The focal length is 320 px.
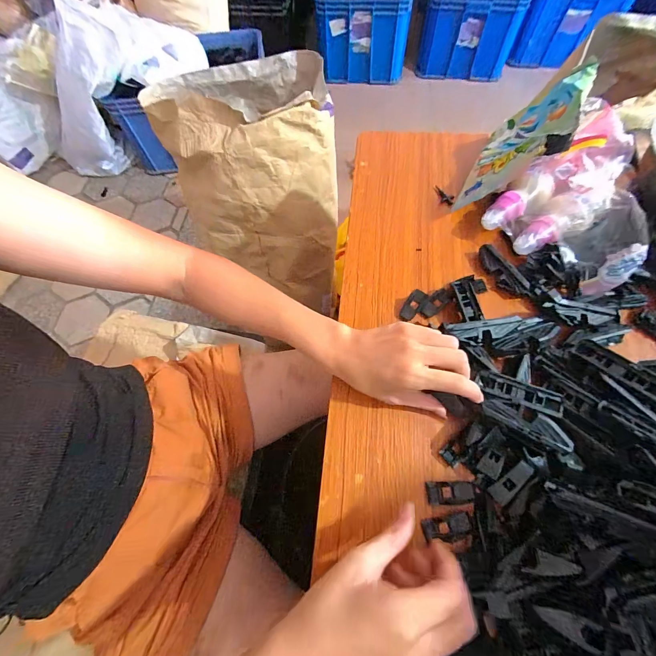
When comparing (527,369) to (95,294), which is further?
(95,294)

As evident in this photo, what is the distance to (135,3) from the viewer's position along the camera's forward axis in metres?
1.36

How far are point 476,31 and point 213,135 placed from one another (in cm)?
151.3

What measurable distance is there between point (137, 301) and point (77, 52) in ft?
2.66

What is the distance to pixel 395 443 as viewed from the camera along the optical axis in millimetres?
301

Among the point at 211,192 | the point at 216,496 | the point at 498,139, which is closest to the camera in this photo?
the point at 498,139

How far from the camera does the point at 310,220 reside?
678 mm

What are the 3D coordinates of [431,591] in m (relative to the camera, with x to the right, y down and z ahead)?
(0.063, 0.159, 0.191)

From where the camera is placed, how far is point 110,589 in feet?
1.16

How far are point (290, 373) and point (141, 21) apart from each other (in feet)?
4.77

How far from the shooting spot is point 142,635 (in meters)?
0.37

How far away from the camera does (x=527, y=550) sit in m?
0.25

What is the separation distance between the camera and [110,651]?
1.196 feet

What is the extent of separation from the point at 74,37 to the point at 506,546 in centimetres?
163.5

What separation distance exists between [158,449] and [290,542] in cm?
26.1

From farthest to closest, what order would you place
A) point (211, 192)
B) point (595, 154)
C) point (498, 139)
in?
point (211, 192) > point (498, 139) > point (595, 154)

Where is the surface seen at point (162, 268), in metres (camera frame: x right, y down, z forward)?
(-0.158, -0.057, 0.302)

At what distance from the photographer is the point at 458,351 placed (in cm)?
26.8

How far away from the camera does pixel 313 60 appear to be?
0.65 metres

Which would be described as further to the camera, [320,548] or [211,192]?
[211,192]

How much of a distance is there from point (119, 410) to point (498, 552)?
0.44 m

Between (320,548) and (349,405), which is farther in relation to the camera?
(349,405)

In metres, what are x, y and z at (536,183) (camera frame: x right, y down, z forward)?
(0.241, -0.167, 0.364)
